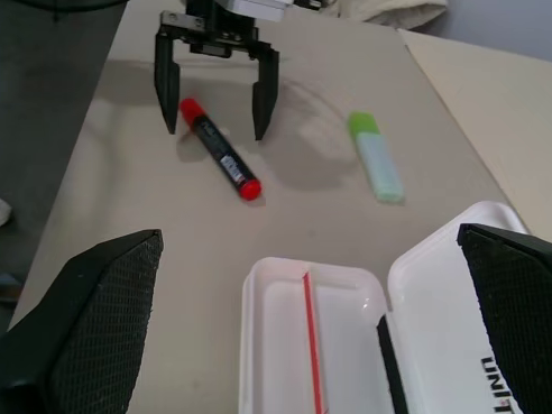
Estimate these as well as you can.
- Is it the spot at pixel (103, 288) or the spot at pixel (307, 175) that's farther from the camera?
- The spot at pixel (307, 175)
- does the spot at pixel (100, 276) sit further than 0.04 m away from the lens
Answer yes or no.
- Yes
- What is the distance between the camera and the spot at pixel (507, 200)? No need to be exact.
- Approximately 0.41 m
- I'd like to know which is nearer the camera: the spot at pixel (428, 117) or the spot at pixel (263, 342).
- The spot at pixel (263, 342)
- Can you tell how far the spot at pixel (123, 182) is from the camera? No need to be exact.
- Approximately 0.32 m
